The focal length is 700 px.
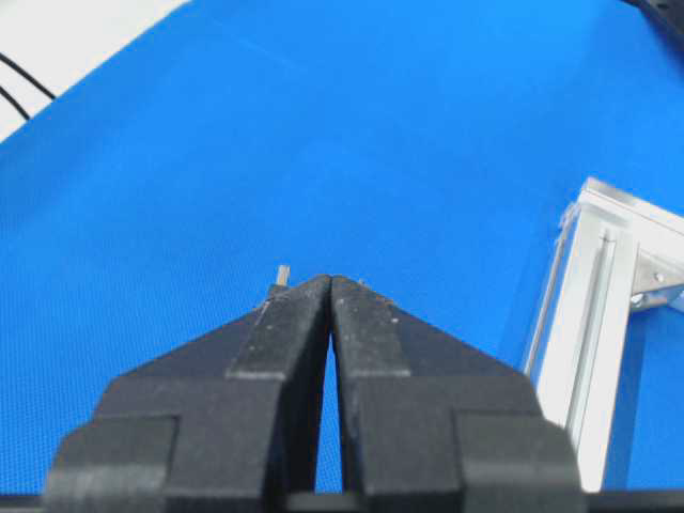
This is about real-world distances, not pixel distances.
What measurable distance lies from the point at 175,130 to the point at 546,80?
0.727 ft

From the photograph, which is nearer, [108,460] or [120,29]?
[108,460]

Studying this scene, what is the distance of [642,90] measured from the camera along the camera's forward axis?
0.420m

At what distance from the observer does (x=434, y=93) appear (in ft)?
1.242

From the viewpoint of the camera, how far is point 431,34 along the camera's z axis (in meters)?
0.417

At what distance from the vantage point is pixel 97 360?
0.239m

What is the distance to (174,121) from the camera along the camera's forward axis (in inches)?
12.66

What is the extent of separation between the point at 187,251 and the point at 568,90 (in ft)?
0.826

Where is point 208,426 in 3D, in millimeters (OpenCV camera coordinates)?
(-15, 19, 81)

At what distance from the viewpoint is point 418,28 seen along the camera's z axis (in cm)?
41.9

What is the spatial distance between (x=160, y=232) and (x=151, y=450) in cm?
21.0

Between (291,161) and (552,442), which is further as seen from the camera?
(291,161)

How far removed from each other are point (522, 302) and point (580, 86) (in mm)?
184

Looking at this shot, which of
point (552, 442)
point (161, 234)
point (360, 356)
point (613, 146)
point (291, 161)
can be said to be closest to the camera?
point (552, 442)

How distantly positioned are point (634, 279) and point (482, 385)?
0.221 m

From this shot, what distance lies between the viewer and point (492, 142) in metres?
0.359

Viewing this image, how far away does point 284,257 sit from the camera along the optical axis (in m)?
0.285

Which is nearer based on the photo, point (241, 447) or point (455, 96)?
point (241, 447)

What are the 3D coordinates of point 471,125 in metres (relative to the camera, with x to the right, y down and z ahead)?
(0.071, -0.074, 0.366)

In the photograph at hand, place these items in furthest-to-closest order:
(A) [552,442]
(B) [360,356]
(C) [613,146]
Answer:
1. (C) [613,146]
2. (B) [360,356]
3. (A) [552,442]

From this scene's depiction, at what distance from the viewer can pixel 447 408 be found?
3.28 inches

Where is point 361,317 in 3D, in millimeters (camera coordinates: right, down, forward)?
(4, 9, 119)

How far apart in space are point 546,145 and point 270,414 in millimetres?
316
